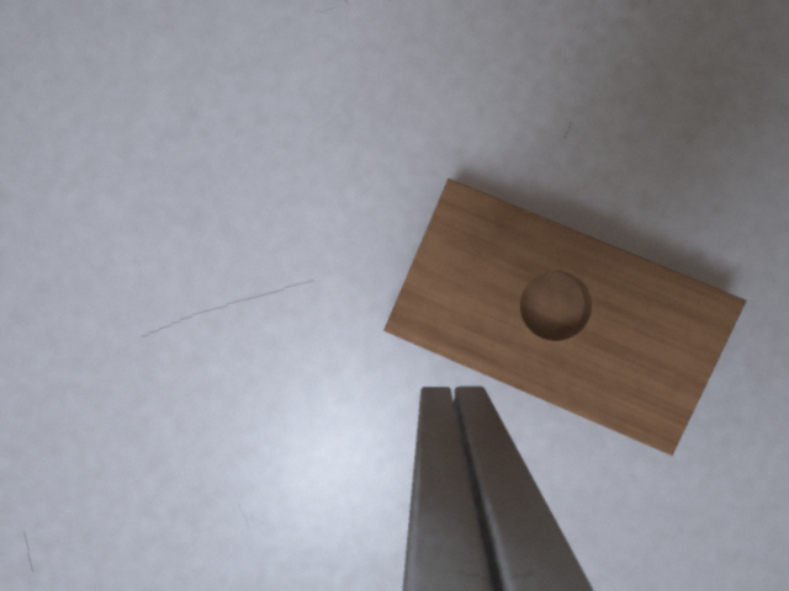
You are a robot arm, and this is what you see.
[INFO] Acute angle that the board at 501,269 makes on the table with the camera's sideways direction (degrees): 23
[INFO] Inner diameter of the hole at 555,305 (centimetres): 2.3
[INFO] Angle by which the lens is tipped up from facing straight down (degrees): 5
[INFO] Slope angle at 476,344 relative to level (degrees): 0
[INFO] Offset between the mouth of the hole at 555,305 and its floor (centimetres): 0.9
